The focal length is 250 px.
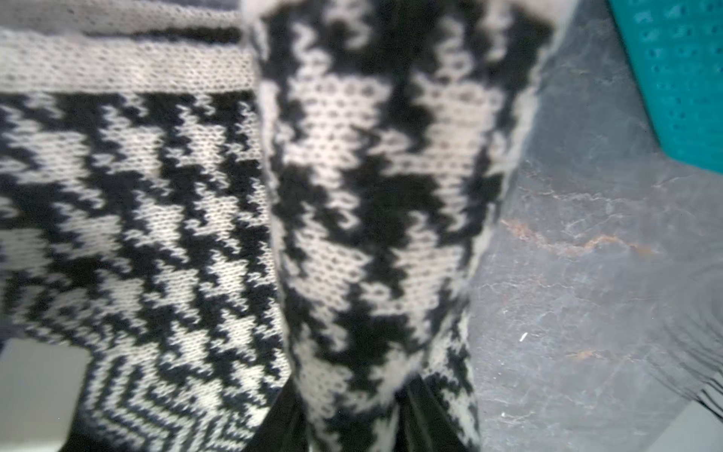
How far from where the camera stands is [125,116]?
101mm

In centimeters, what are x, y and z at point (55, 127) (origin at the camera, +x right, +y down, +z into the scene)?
(-11.5, -3.5, 9.7)

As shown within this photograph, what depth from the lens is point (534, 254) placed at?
0.19 meters

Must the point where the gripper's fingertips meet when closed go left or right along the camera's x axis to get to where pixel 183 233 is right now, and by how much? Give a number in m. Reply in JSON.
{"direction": "left", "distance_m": 0.081}

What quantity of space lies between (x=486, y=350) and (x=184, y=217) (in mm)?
231

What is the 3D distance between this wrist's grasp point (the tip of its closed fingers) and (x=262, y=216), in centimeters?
7.9

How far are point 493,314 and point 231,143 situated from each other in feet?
0.69

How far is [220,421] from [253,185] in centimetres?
13.6

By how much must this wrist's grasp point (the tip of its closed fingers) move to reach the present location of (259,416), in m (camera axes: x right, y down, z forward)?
(-0.060, 0.060, 0.062)

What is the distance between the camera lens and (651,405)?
1.021ft

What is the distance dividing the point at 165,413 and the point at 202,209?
0.11 meters

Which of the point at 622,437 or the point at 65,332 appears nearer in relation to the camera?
the point at 65,332

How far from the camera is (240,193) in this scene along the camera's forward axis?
121 millimetres

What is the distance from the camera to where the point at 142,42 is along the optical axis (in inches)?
3.79

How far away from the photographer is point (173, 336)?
13.3cm

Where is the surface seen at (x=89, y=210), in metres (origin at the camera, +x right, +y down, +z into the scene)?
(-0.112, -0.006, 0.107)

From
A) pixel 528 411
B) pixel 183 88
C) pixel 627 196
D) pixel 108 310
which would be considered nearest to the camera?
pixel 183 88

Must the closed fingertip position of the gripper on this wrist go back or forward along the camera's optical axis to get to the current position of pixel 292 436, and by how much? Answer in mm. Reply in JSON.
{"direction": "back", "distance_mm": 31}

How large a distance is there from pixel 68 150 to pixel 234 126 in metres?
0.06

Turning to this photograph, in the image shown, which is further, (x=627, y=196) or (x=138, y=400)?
(x=627, y=196)

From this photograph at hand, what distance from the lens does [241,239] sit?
5.02 inches

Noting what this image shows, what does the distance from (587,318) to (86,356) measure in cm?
35.9

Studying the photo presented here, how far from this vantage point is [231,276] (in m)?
0.13

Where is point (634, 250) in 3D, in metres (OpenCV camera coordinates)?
(0.240, 0.020, 0.216)

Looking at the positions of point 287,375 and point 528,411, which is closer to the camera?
point 287,375

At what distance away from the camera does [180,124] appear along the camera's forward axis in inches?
4.17

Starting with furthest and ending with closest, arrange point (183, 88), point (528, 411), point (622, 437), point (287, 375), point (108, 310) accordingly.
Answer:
point (622, 437)
point (528, 411)
point (287, 375)
point (108, 310)
point (183, 88)
